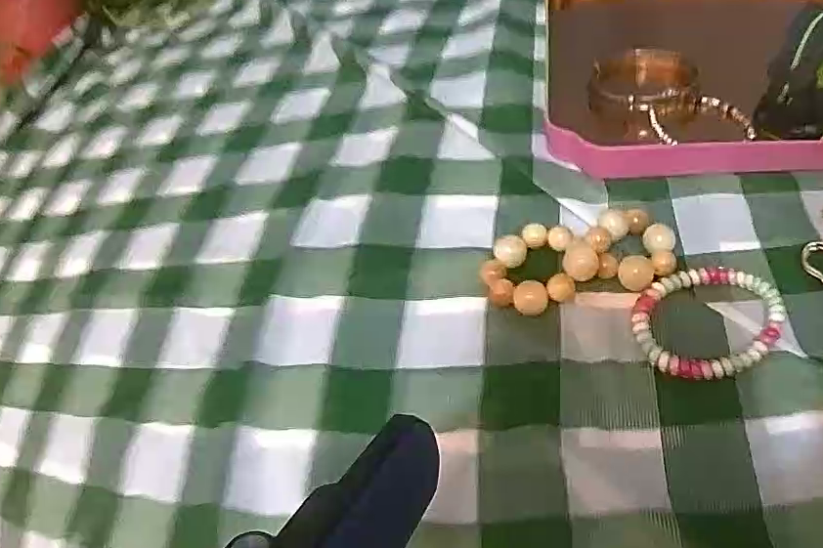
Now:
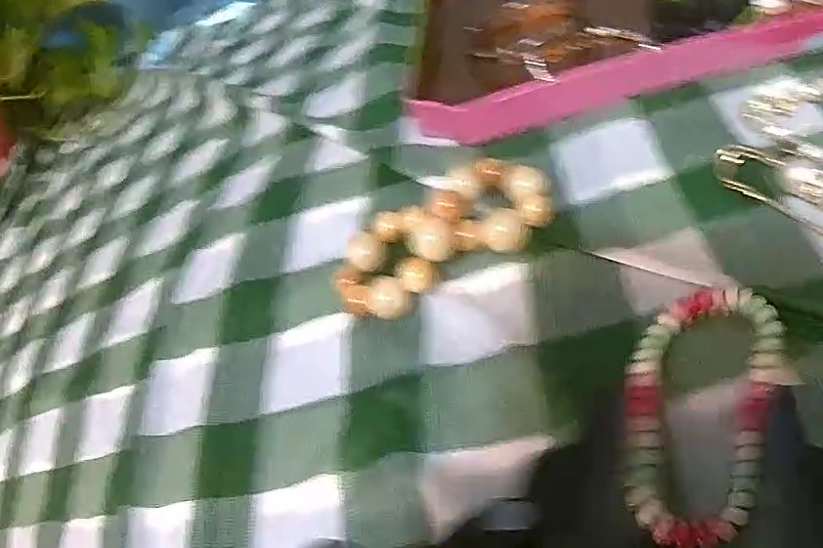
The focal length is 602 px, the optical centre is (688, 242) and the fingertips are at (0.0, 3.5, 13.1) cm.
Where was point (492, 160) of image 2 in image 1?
[633, 208]
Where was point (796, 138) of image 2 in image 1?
out of view
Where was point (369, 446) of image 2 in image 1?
[507, 414]
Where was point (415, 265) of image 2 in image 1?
[563, 280]
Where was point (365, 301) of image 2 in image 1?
[510, 295]
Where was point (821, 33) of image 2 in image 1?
out of view
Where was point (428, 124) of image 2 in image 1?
[558, 147]
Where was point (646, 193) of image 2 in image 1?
[741, 260]
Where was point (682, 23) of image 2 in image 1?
[785, 121]
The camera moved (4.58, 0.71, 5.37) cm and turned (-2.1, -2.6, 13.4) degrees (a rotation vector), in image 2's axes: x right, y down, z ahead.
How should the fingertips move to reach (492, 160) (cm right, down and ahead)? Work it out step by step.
Same point in image 1: (633, 208)
Lens distortion: small
Corrected for the turn = (633, 208) rotated by (2.1, 2.6, -13.4) degrees = (651, 197)
Disparity in x = 651 - 492 = 159 px
Pixels from centre = 651 - 688 = -37 px
Depth = (focal length * move right - pixels from centre * move ahead) / disparity = (602 * 4.58 - (-37) * 5.37) / 159 = (2757.16 - (-198.69)) / 159 = 2955.85 / 159 = 18.6 cm
Right of the camera: about -6.3 cm
Down from the camera: about -2.6 cm
Offset = (right, down, depth) - fingertips = (-6.3, -2.6, 18.6) - (0.0, 3.5, 13.1) = (-6.3, -6.1, 5.5) cm
Would closing now pinch that exact spot? no
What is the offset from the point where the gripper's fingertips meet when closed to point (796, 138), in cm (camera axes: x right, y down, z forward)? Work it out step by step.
Same point in image 1: out of view, so can't triangulate
Estimated depth: about 19.6 cm
Right of the camera = (x - centre x) * depth / focal length = (796 - 688) * 19.6 / 602 = 3.5 cm
Down from the camera = (y - centre y) * depth / focal length = (138 - 242) * 19.6 / 602 = -3.4 cm
Offset = (right, down, depth) - fingertips = (3.5, -3.4, 19.6) - (0.0, 3.5, 13.1) = (3.5, -6.9, 6.5) cm
Would closing now pinch that exact spot? no
